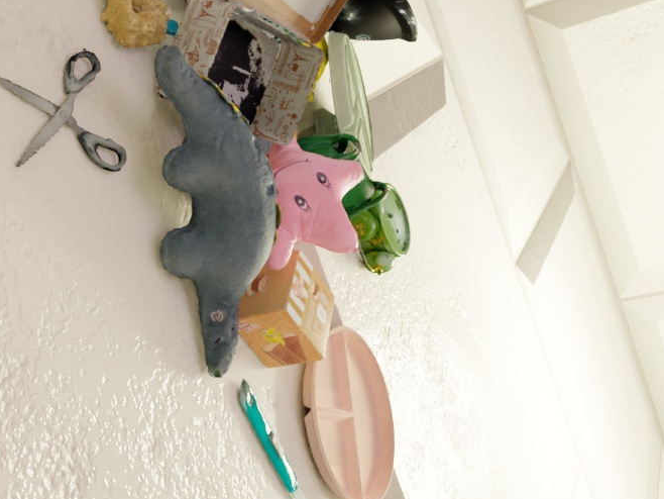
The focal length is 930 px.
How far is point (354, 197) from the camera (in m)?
1.214
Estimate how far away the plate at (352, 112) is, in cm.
135.3
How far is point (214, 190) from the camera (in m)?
0.939
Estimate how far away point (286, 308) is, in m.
1.050
